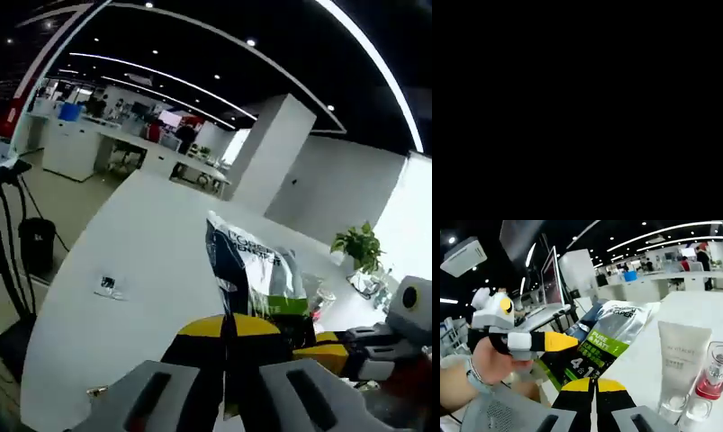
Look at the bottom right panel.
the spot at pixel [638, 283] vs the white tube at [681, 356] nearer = white tube at [681, 356]
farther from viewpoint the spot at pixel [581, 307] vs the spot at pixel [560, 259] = spot at pixel [560, 259]
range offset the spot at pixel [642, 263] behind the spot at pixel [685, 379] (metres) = 4.21
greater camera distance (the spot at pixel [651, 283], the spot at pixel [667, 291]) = spot at pixel [667, 291]
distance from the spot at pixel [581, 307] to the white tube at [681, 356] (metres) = 2.00
